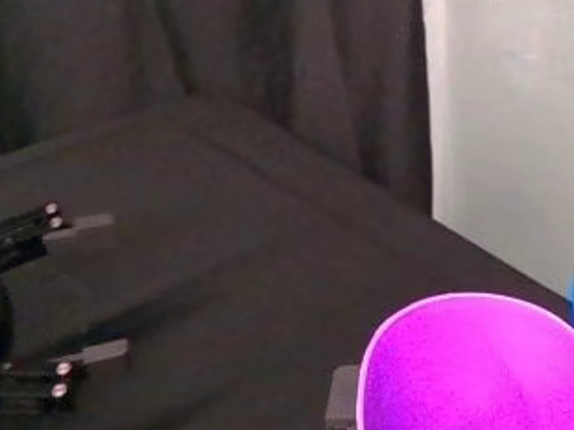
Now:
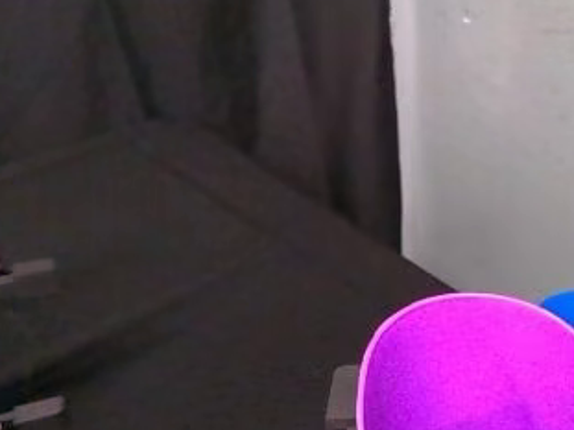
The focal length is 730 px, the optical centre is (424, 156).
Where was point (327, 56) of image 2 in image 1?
[360, 33]
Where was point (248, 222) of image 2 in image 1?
[287, 192]
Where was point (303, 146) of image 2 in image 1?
[337, 123]
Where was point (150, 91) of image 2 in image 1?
[189, 68]
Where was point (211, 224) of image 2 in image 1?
[252, 194]
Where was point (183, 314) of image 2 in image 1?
[228, 278]
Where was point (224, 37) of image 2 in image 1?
[260, 15]
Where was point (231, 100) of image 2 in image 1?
[267, 77]
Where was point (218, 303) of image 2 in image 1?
[262, 268]
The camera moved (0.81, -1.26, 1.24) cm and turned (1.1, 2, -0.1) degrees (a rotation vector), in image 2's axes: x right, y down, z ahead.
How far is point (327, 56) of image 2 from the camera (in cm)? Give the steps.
Same point in image 1: (360, 33)
Lens distortion: small
Without the rotation = (360, 33) rotated by (-1.1, -2, 0.1) degrees = (335, 47)
Parallax in y = 47 - 56 = -9 px, too small to triangulate
Depth ≈ 87.4 cm
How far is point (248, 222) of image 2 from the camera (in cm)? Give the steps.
Same point in image 1: (287, 192)
Lens distortion: small
Without the rotation = (287, 192) rotated by (-1.1, -2, 0.1) degrees = (260, 206)
Parallax in y = 206 - 222 = -16 px
Pixels from centre = 206 - 156 = 50 px
Depth = (focal length · move down - pixels from centre · move ahead) / parallax = (730 · (-1.26) - 50 · 1.24) / (-16) = (-919.8 - 62) / (-16) = -981.8 / (-16) = 61.4 cm
